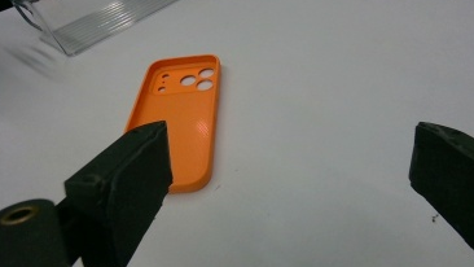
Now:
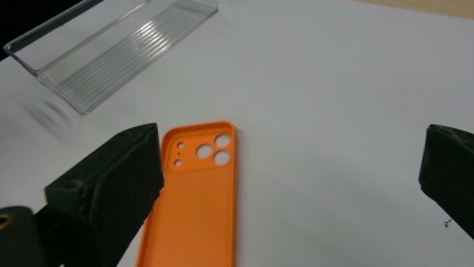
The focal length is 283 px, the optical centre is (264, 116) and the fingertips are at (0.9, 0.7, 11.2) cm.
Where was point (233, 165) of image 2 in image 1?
[215, 89]
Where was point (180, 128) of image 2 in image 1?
[166, 61]
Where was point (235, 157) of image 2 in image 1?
[217, 84]
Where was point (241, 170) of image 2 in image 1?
[223, 94]
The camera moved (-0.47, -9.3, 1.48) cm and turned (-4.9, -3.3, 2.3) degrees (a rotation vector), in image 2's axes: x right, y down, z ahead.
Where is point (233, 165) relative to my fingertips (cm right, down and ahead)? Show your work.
In image 1: (215, 89)
Lens distortion: small
With the camera's turn undone = (215, 89) rotated by (4.9, 3.3, -2.3) degrees = (230, 66)
Shift in y = 66 − 165 = -99 px
Pixels from centre = 66 − 116 = -50 px
Depth = (focal length × move down − pixels from centre × move ahead) / shift = (283 × (-9.3) − (-50) × 1.48) / (-99) = (-2631.9 − (-74)) / (-99) = -2557.9 / (-99) = 25.8 cm
Right of the camera = (x − centre x) × depth / focal length = (233 − 264) × 25.8 / 283 = -2.8 cm
Down from the camera = (y − centre y) × depth / focal length = (165 − 116) × 25.8 / 283 = 4.5 cm
From the fingertips = (right, down, depth) − fingertips = (-2.8, 4.5, 25.8) − (0.9, 0.7, 11.2) = (-3.7, 3.8, 14.6) cm
Between the fingers? no
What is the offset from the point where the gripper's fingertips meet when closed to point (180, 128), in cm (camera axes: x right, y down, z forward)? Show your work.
In image 1: (166, 61)
Lens distortion: small
With the camera's turn undone = (166, 61) rotated by (4.9, 3.3, -2.3) degrees = (180, 40)
Shift in y = 40 − 128 = -88 px
Pixels from centre = 40 − 116 = -76 px
Depth = (focal length × move down − pixels from centre × move ahead) / shift = (283 × (-9.3) − (-76) × 1.48) / (-88) = (-2631.9 − (-112.48)) / (-88) = -2519.42 / (-88) = 28.6 cm
Right of the camera = (x − centre x) × depth / focal length = (180 − 264) × 28.6 / 283 = -8.5 cm
Down from the camera = (y − centre y) × depth / focal length = (128 − 116) × 28.6 / 283 = 1.2 cm
From the fingertips = (right, down, depth) − fingertips = (-8.5, 1.2, 28.6) − (0.9, 0.7, 11.2) = (-9.4, 0.5, 17.4) cm
Between the fingers? no
